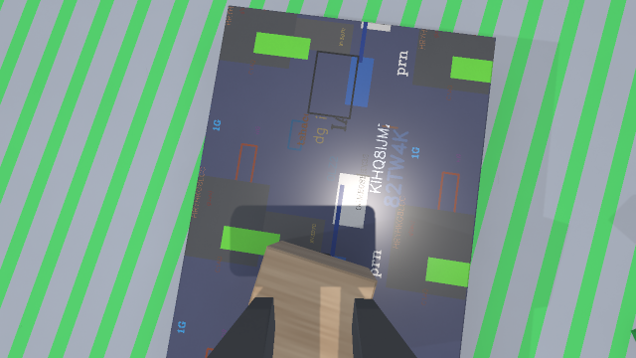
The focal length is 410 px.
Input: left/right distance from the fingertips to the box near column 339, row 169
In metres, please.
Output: right by 0.011 m
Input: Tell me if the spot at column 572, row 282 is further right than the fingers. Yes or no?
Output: yes
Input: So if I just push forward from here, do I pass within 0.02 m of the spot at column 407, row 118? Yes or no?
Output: no
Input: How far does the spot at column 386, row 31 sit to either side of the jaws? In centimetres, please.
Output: right by 3.5 cm
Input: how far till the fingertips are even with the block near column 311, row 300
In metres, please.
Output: approximately 0.029 m
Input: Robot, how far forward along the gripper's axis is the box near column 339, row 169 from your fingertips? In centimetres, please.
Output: approximately 9.7 cm
